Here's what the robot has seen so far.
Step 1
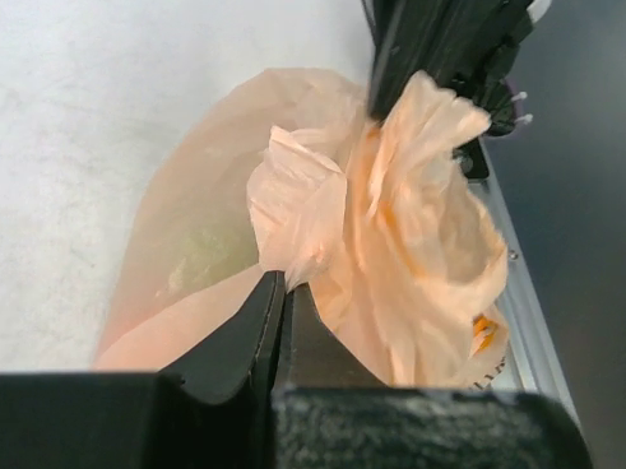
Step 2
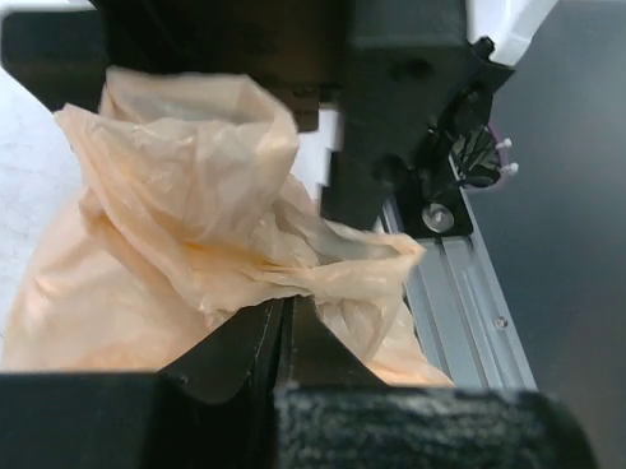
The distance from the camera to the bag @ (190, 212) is 4.7 inches.
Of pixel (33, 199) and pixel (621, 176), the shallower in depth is pixel (33, 199).
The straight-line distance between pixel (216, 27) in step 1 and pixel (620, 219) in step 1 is 18.4 inches.
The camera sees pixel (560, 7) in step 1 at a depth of 25.9 inches.
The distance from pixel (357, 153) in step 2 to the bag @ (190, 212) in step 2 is 1.7 inches.
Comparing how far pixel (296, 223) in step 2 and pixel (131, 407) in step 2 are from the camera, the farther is pixel (296, 223) in step 2.
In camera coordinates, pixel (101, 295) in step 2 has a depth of 5.1 inches.
